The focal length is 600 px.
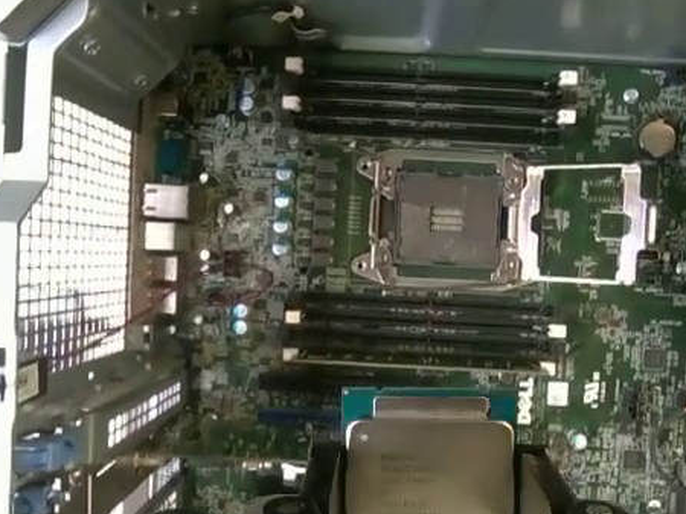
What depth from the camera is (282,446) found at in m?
0.30

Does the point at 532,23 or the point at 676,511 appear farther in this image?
the point at 676,511

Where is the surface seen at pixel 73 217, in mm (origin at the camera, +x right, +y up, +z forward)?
(-113, 16, 261)

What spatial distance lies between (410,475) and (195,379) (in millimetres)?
223

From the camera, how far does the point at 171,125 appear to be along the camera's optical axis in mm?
342

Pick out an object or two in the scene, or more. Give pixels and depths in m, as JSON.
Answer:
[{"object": "cpu", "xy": [429, 496], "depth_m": 0.150}]

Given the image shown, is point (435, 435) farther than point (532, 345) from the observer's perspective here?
No

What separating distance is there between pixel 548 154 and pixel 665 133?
65 mm

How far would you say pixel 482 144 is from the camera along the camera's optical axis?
1.100 feet

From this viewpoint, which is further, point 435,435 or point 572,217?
point 572,217

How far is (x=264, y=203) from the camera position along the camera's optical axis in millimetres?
345

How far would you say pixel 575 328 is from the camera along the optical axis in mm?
332

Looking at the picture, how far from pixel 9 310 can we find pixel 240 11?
0.586 ft

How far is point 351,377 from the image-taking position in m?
0.34

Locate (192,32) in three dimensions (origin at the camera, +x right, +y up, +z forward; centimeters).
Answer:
(-7.8, 11.7, 32.4)

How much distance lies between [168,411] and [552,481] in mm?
236

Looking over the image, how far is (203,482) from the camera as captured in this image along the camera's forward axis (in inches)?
13.74

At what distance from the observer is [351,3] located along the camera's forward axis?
11.34 inches
